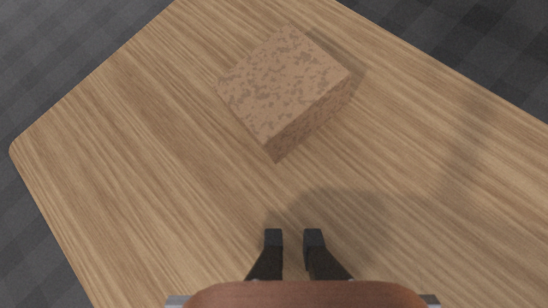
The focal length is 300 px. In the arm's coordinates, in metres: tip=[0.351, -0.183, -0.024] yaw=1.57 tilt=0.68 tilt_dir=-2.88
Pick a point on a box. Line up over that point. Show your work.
Box: pixel (284, 91)
Going straight down, the gripper lands at: (294, 242)
Gap right in the image ≈ 0.001 m
Gap up in the image ≈ 0.076 m
Image right, in the arm's axes = (cos(yaw), sin(yaw)) = (cos(1.57), sin(1.57)) = (0.001, 1.000)
Image up, in the arm's axes = (-sin(yaw), cos(yaw)) = (-1.000, 0.001)
Move = gap right × image right + gap up × image up = 0.001 × (0.001, 1.000) + 0.076 × (-1.000, 0.001) = (-0.076, 0.001) m
Goal = tip + move = (0.351, -0.183) + (-0.076, 0.001) = (0.275, -0.182) m
Distance to move = √((-0.076)² + 0.001²) = 0.076 m
Lined up to begin with (within 0.02 m)? 0.076 ≥ 0.02, so no
